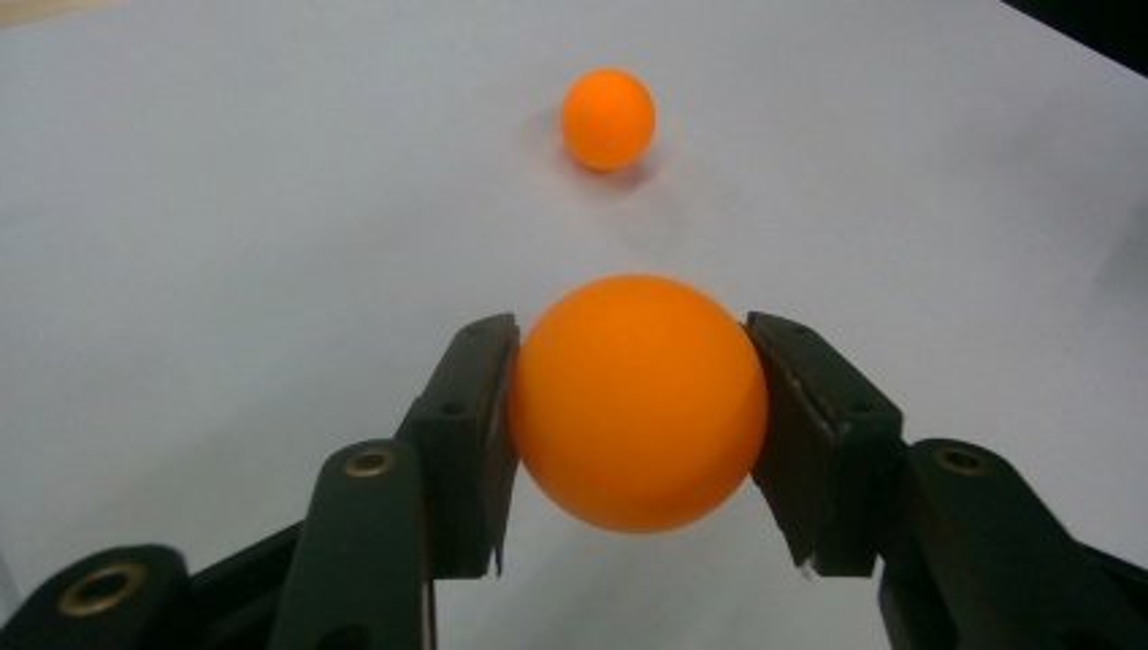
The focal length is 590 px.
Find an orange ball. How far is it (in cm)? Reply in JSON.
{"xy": [607, 106], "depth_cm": 22.9}
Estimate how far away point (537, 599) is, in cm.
16.4
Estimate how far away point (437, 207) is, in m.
0.235
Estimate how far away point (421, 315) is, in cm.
20.7
